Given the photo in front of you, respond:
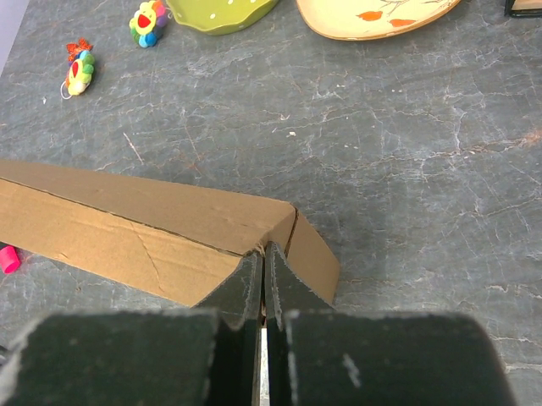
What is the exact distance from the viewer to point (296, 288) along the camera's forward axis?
0.093m

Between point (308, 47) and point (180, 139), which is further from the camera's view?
point (180, 139)

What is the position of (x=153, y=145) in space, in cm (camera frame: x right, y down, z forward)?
(-15.8, -7.9, 44.9)

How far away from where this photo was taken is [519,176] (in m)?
0.294

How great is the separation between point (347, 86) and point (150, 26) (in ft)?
1.024

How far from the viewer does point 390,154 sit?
1.109 feet

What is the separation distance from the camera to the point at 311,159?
36.6 cm

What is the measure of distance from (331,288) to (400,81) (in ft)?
0.754

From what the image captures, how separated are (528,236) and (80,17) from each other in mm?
719

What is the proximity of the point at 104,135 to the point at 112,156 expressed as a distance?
0.041 metres

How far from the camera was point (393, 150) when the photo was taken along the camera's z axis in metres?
0.338

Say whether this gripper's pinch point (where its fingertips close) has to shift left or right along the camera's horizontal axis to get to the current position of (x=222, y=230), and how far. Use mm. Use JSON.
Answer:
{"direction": "left", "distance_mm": 22}

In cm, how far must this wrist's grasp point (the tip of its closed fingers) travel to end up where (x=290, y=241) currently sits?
3.6

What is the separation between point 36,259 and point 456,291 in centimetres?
53.7

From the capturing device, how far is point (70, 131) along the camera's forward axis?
0.514 m

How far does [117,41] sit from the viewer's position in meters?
0.524

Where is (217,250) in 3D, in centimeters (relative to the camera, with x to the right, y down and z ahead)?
(-2.5, 2.2, 15.6)

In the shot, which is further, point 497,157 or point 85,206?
point 497,157

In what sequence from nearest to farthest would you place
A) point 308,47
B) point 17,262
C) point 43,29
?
point 308,47
point 17,262
point 43,29

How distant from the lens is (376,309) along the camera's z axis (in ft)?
1.017

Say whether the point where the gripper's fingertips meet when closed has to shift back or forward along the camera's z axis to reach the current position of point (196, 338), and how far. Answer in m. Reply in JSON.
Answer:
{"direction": "back", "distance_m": 0.117}

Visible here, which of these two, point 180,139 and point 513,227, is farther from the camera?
point 180,139

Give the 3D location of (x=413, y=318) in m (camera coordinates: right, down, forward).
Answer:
(0.015, 0.012, 0.034)

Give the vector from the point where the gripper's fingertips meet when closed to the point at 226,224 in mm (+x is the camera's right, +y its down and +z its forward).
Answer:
(-21, -10, 23)

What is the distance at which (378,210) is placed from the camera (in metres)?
0.329

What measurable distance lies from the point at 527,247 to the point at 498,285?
41mm

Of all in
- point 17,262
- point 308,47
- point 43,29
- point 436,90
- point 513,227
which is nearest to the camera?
point 513,227
